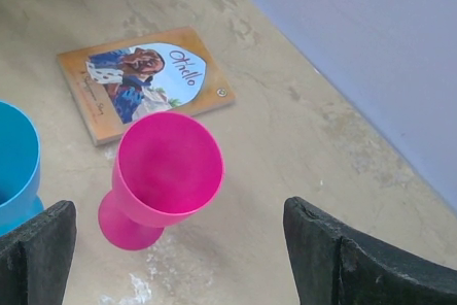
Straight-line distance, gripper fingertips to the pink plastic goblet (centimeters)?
22.6cm in a straight line.
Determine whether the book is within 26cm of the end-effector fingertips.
No
